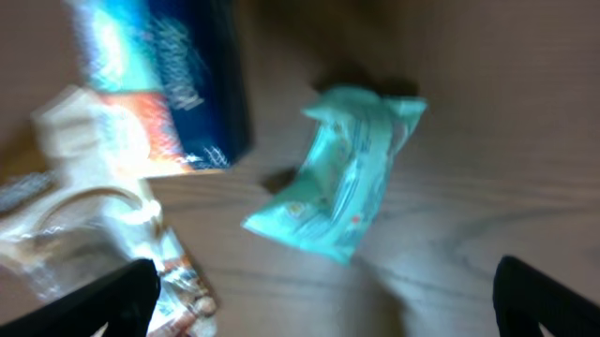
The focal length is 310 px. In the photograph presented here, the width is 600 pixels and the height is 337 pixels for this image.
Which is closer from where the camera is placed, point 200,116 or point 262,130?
point 200,116

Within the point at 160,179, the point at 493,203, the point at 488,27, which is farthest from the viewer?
the point at 160,179

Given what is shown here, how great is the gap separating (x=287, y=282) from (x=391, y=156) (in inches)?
5.60

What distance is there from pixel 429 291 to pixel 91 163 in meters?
0.284

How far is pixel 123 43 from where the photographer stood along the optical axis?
16.1 centimetres

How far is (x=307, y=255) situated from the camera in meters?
0.249

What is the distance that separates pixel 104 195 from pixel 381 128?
0.709 ft

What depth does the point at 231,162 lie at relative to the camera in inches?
7.31

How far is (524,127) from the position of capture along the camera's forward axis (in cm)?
20.5

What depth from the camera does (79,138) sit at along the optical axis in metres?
0.230

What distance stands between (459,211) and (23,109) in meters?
0.354

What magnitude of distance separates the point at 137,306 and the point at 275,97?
16.3 centimetres

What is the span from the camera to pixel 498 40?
19.4cm

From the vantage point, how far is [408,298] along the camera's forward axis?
9.79 inches

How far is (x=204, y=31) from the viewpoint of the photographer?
0.167 metres

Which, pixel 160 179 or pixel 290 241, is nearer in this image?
pixel 290 241

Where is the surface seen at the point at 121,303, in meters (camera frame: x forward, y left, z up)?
(0.082, 0.049, -0.037)

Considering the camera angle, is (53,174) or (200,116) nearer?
(200,116)

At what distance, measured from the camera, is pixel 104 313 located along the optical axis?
0.075 meters

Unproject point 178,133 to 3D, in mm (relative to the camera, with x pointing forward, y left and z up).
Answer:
(174, 71, 21)

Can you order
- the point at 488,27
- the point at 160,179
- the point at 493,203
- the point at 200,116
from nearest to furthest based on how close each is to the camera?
the point at 200,116 → the point at 488,27 → the point at 493,203 → the point at 160,179

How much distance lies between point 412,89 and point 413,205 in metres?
0.085

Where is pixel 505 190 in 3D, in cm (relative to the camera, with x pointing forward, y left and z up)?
(21.7, -14.7, -1.5)
